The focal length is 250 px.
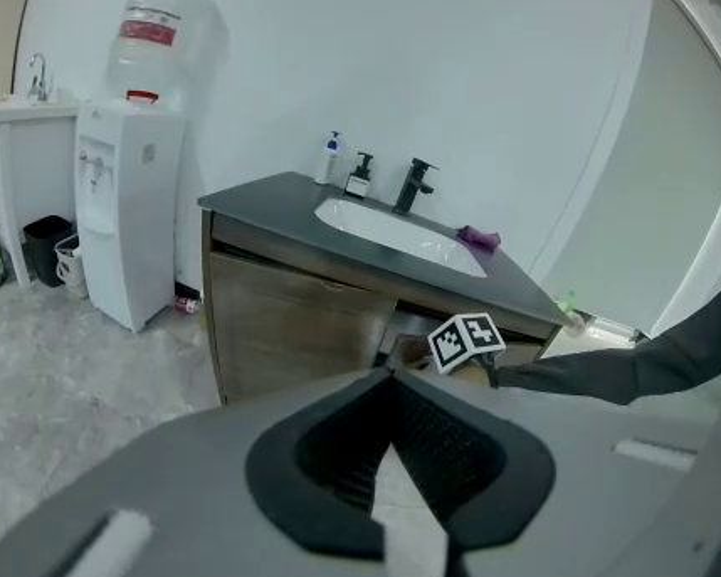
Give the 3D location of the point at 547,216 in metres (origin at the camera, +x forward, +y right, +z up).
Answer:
(0.781, 0.702, 0.256)

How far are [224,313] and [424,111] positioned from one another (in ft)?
2.544

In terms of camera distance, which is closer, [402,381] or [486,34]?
[402,381]

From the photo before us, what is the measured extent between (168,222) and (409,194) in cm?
92.3

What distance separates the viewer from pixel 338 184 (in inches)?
31.11

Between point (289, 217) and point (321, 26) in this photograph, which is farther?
point (321, 26)

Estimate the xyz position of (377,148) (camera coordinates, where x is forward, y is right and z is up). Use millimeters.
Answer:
(721, 47, 438)

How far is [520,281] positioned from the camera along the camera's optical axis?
0.587m

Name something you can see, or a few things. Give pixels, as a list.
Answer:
- small white cabinet (5, 157)
- white water dispenser (131, 201)

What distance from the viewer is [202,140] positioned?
73.7 centimetres

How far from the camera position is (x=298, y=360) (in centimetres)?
57.3

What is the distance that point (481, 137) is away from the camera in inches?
26.23

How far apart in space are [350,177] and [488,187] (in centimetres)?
47.1

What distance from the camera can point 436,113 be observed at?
645 mm

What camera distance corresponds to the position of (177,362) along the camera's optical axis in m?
0.899

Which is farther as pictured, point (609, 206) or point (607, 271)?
point (607, 271)

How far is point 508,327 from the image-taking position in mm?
486

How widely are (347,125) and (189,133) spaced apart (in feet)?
1.922
